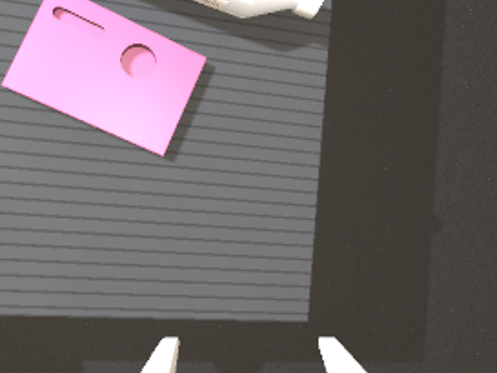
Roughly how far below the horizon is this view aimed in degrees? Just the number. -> 75
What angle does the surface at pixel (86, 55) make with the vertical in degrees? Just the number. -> 90
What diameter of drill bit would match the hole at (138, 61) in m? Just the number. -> 0.025
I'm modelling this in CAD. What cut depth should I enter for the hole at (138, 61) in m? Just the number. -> 0.009
